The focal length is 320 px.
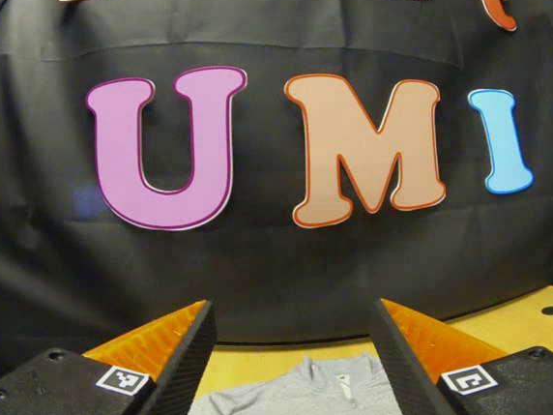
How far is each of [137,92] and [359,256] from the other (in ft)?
1.811

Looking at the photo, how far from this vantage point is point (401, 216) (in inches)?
23.19

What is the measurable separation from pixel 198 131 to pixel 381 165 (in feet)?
1.145

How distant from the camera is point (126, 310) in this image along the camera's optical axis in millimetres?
565

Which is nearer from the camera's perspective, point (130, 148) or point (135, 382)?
point (135, 382)

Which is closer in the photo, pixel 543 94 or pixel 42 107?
pixel 42 107

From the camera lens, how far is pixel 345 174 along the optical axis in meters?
0.566

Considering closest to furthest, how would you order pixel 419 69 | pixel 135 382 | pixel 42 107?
1. pixel 135 382
2. pixel 42 107
3. pixel 419 69

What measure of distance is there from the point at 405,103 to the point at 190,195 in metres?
0.466

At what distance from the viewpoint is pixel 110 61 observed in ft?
1.570

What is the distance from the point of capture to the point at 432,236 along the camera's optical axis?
58.8 centimetres

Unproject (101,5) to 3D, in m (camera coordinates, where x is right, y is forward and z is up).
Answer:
(-0.409, 0.465, 0.487)

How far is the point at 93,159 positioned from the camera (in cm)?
50.0

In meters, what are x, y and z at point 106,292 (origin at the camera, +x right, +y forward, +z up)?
(-0.348, 0.552, -0.210)

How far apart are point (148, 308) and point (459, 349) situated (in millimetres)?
604

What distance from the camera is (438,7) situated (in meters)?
0.567

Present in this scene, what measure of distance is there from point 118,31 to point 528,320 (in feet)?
3.713

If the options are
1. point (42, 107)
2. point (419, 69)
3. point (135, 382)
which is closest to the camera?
point (135, 382)

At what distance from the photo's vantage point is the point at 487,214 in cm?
58.2

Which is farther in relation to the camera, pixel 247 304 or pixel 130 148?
pixel 247 304

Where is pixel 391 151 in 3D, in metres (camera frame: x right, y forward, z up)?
(0.225, 0.567, 0.121)

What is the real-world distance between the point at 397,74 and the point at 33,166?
788 millimetres

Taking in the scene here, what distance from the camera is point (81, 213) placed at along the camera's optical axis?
1.680 feet
